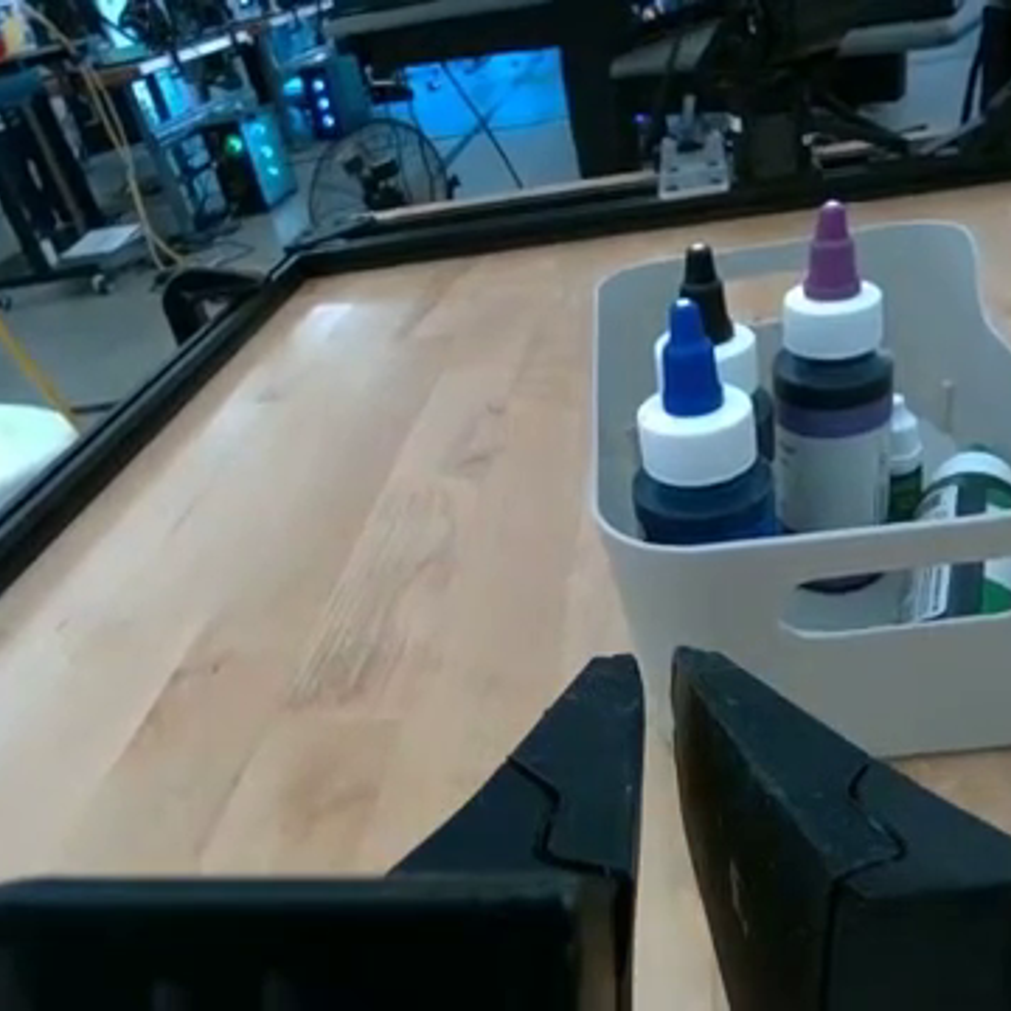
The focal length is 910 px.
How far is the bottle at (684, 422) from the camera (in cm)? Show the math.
Actual size ≈ 2.6 cm
Endpoints: (638, 428), (749, 414)
Apparent size = sqrt((749 - 638)^2 + (428 - 414)^2) = 112 px
Distance = focal length * actual size / apparent size = 910 * 2.6 / 112 = 21.1 cm
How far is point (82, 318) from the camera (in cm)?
359.2
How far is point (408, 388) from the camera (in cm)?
50.1
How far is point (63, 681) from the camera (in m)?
0.335
